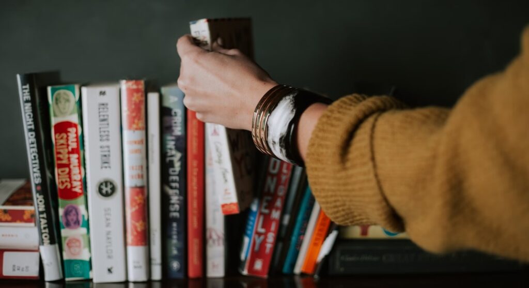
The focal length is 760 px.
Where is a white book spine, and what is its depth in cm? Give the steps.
Pixel: (105, 181)
Edges: (100, 86), (109, 282)
Apparent size = √((109 - 100)² + (282 - 86)²) = 196 px
Real size ≈ 23.1 cm
Distance = focal length · real size / apparent size = 760 · 23.1 / 196 = 89.6 cm
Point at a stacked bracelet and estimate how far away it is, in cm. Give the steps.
Pixel: (281, 120)
Edges: (269, 154), (293, 88)
Apparent size = √((293 - 269)² + (154 - 88)²) = 70 px
Real size ≈ 6.5 cm
Distance = focal length · real size / apparent size = 760 · 6.5 / 70 = 70.6 cm
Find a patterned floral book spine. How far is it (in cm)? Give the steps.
Pixel: (134, 178)
Edges: (131, 80), (137, 280)
Apparent size = √((137 - 131)² + (280 - 80)²) = 200 px
Real size ≈ 23.7 cm
Distance = focal length · real size / apparent size = 760 · 23.7 / 200 = 90.1 cm
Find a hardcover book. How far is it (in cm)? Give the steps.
Pixel: (42, 167)
Edges: (32, 73), (52, 280)
Apparent size = √((52 - 32)² + (280 - 73)²) = 208 px
Real size ≈ 24.5 cm
Distance = focal length · real size / apparent size = 760 · 24.5 / 208 = 89.5 cm
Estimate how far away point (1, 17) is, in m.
1.020
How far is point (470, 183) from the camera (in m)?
0.582
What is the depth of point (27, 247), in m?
0.916
